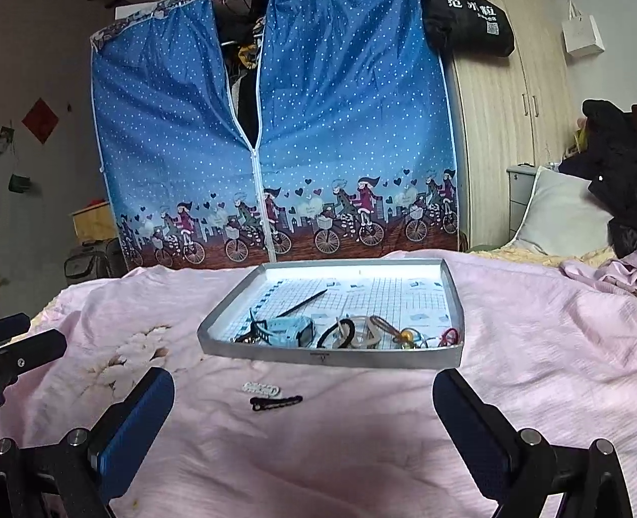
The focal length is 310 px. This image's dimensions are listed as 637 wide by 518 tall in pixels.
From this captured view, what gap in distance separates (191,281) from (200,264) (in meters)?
0.65

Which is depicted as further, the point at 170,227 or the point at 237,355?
the point at 170,227

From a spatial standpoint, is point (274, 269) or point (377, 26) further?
point (377, 26)

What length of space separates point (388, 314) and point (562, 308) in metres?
0.26

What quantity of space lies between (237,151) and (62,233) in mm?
1949

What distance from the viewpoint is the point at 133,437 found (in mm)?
64

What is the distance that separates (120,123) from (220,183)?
2.000ft

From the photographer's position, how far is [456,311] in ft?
1.26

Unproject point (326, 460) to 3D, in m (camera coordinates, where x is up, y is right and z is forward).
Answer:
(-0.162, 0.008, 0.212)

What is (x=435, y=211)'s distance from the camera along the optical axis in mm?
1168

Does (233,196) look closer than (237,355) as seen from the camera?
No

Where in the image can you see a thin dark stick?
(304,303)

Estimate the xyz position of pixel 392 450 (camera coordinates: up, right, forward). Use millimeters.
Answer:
(-158, 64, 218)

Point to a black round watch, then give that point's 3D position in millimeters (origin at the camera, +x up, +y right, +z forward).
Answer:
(339,333), at (-90, 26, 368)

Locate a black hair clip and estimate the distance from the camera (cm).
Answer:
(276,401), 29.6 cm

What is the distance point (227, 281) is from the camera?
620mm

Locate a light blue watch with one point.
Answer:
(291, 327)

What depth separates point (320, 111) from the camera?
3.498 feet

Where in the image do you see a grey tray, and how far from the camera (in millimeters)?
[329,357], 342 millimeters

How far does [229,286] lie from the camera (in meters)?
0.59

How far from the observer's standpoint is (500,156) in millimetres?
1107

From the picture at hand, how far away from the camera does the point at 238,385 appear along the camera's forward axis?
0.33 m
